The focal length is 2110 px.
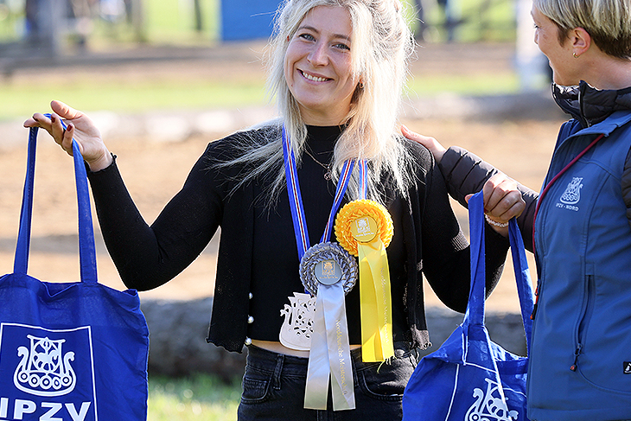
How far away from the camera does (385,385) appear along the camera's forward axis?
536cm

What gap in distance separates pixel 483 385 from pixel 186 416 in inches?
193

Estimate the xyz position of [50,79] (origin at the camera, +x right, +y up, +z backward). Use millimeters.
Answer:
(-4373, 2154, -34947)

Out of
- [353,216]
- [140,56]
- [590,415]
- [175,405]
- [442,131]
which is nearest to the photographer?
[590,415]

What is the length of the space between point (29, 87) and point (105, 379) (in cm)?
2893

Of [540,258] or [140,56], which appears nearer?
[540,258]

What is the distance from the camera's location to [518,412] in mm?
4878

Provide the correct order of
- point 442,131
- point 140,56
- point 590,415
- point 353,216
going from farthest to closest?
point 140,56 > point 442,131 > point 353,216 > point 590,415

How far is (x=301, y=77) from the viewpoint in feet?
17.9

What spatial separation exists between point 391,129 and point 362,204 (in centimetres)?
37

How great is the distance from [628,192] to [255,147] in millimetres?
1503

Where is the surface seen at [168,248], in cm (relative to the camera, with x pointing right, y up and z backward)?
(-38, -10, -548)

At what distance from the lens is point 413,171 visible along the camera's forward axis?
5.57 m

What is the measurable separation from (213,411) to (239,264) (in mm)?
4508

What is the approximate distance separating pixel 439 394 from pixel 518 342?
16.1 feet

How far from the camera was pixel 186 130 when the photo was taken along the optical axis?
25.7 meters

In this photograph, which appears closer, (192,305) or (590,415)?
(590,415)

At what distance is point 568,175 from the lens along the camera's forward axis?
460cm

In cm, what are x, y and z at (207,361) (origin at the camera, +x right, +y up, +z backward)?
(-55, -77, -1075)

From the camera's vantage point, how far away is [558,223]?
4543 millimetres

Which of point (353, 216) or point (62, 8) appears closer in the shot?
point (353, 216)

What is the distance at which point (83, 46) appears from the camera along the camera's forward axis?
4383 centimetres

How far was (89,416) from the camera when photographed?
4982 millimetres
